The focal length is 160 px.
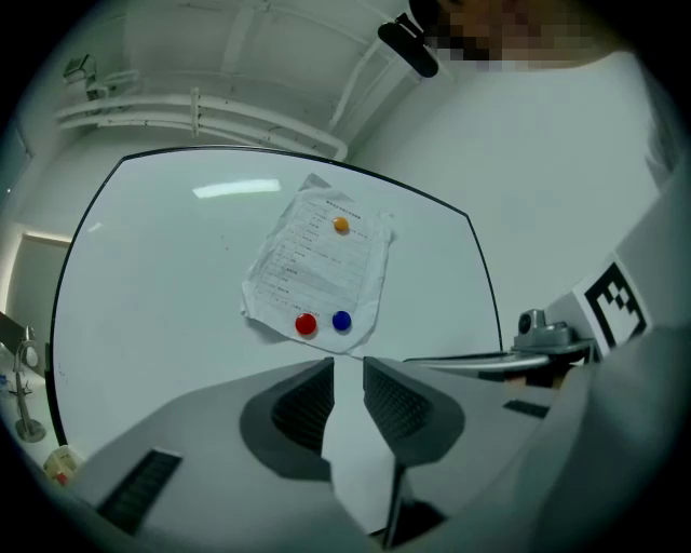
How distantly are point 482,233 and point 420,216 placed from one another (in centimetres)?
57.5

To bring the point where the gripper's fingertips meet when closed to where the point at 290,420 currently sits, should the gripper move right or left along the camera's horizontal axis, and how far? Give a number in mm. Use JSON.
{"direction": "left", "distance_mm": 34}

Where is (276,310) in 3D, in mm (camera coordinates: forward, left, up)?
(214, 97, -47)

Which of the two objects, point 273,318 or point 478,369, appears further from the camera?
point 273,318

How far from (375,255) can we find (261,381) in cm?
26.9

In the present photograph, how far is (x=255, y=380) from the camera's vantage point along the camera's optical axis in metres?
0.072

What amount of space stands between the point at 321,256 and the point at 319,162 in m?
0.259

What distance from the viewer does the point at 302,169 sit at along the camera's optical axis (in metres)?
0.321

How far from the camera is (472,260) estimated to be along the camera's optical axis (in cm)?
44.6

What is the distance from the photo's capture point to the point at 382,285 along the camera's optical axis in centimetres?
29.1

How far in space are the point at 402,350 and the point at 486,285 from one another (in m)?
0.414

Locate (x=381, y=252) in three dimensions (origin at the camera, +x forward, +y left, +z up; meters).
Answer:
(0.308, -0.068, 0.048)

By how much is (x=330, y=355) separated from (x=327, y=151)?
1.721 meters

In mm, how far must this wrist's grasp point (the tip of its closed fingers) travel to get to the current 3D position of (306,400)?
48

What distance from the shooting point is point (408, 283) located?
1.032ft

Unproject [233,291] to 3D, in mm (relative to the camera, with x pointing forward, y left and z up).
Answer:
(202, 158, -20)

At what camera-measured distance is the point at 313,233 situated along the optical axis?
274 millimetres

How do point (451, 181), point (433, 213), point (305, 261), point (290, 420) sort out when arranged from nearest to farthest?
point (290, 420) → point (305, 261) → point (433, 213) → point (451, 181)

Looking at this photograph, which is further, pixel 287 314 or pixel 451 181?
pixel 451 181

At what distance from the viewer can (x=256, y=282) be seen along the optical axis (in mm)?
215

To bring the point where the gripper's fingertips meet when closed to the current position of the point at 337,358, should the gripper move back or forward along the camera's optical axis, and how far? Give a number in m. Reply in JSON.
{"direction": "forward", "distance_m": 0.114}

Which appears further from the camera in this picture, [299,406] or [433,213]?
[433,213]

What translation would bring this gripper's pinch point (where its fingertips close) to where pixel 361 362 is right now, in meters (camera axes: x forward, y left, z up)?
(0.123, -0.015, -0.078)

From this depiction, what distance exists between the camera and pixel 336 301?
24.9cm

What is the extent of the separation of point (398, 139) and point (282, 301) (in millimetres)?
1739

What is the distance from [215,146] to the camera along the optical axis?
0.866 feet

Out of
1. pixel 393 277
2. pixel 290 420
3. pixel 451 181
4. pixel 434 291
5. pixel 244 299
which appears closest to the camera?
pixel 290 420
